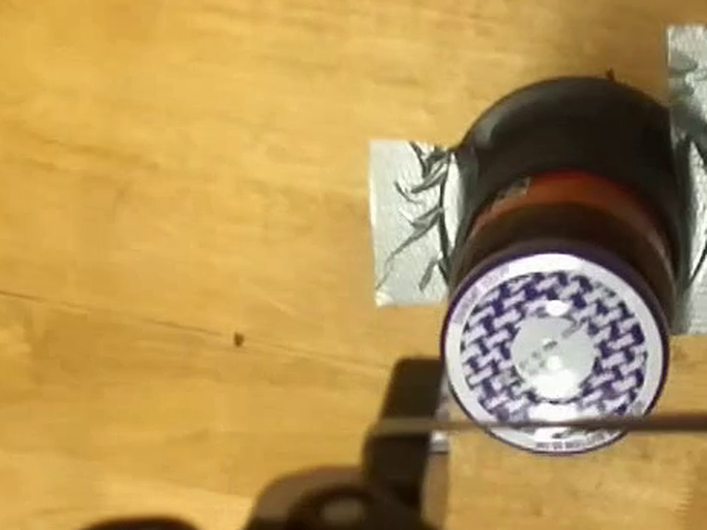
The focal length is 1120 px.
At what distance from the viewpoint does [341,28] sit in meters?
0.436

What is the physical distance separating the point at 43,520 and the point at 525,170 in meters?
0.304

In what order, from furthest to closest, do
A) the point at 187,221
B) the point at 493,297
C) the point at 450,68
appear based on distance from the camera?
the point at 187,221 > the point at 450,68 > the point at 493,297

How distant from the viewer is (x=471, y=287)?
0.316 meters

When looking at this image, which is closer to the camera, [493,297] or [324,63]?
[493,297]

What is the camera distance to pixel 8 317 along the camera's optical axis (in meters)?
0.515

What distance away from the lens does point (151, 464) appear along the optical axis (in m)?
0.526

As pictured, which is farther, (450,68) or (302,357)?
(302,357)

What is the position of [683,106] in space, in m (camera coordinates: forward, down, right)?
(0.414, -0.061, 0.125)

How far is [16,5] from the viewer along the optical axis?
18.31 inches

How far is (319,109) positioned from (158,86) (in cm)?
6.5

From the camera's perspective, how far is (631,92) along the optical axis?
0.417m

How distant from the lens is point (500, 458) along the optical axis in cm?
48.7

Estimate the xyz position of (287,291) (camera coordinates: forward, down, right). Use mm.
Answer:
(481, 11, -26)

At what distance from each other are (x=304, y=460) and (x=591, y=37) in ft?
0.737

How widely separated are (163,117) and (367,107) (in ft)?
0.272

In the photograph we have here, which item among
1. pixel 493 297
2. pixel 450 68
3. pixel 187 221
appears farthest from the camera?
pixel 187 221

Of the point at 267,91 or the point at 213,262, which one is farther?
the point at 213,262

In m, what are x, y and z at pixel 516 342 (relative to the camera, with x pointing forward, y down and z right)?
(0.319, 0.022, 0.047)

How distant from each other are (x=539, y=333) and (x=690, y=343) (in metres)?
0.158

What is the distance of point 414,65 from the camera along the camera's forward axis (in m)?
0.434

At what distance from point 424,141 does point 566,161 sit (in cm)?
8.7

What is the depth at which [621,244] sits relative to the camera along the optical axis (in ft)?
1.040
